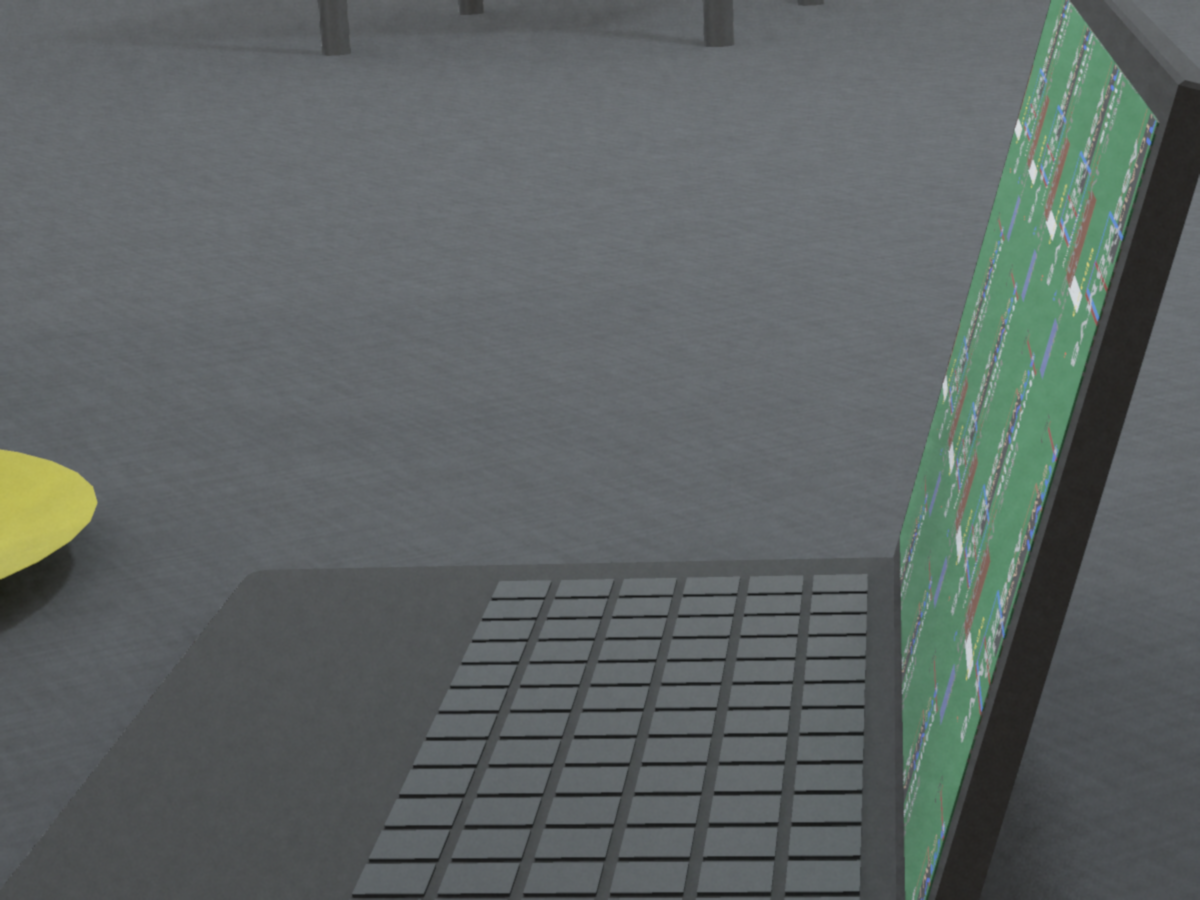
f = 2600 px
The laptop near [698, 664] — depth?
a. 0.26 metres
b. 1.16 metres
c. 0.70 metres
d. 0.43 metres
-> c
Is pixel [959, 67] or is pixel [777, 20] the farther one from the camera?
a. pixel [777, 20]
b. pixel [959, 67]
-> a
From where this photo was taken, how far away is pixel [704, 831]?
a. 0.60 metres
b. 1.27 metres
-> a
Which of pixel [793, 322] or pixel [955, 773] is the shorter distance from the camera?
a. pixel [955, 773]
b. pixel [793, 322]
-> a
Which one is deeper in the image, pixel [911, 272] or pixel [263, 227]?
a. pixel [911, 272]
b. pixel [263, 227]
-> b
Tell me the distance between the laptop near [698, 664] and pixel [777, 20].
a. 1.94 metres
b. 1.37 metres
c. 2.75 metres
-> a
Can you measure pixel [911, 272] to pixel [793, 322]?
a. 0.06 metres
b. 0.12 metres
c. 0.09 metres
-> b
